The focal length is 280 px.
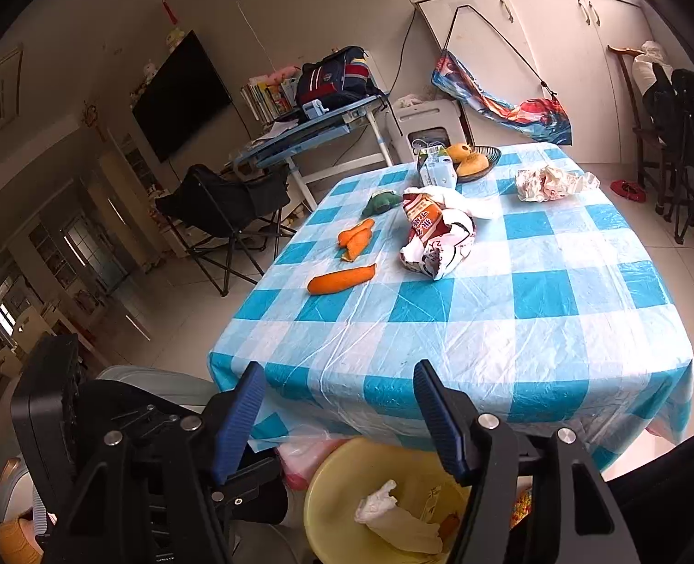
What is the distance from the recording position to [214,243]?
2074 millimetres

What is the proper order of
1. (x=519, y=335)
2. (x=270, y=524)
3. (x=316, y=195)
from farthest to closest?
1. (x=316, y=195)
2. (x=270, y=524)
3. (x=519, y=335)

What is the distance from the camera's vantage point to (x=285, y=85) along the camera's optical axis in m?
1.323

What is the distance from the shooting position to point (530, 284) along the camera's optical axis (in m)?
0.206

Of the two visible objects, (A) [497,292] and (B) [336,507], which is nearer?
(A) [497,292]

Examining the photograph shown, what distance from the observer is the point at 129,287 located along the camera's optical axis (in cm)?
330.6

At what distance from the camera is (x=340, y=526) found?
0.301m

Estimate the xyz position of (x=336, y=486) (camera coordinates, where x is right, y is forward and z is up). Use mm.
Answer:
(-13, 328, -289)

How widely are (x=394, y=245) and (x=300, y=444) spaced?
0.298m

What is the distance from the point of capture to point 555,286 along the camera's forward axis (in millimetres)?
190

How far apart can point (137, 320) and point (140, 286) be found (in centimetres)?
118.9

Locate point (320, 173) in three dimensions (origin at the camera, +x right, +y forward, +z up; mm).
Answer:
(-153, 1579, 635)

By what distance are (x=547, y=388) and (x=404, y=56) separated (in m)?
1.563

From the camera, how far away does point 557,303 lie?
178 mm

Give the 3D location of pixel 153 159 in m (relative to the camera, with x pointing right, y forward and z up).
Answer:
(-1.994, 2.262, 1.320)

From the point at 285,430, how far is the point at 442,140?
1.321 metres

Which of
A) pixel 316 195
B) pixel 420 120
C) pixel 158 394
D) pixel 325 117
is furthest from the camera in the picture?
pixel 316 195

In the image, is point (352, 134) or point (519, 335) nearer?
point (519, 335)

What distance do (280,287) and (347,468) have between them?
27.4 cm

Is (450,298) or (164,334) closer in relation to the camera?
(450,298)

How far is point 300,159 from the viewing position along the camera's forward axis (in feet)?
5.668

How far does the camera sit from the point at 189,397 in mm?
477

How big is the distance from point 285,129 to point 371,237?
1.193 meters
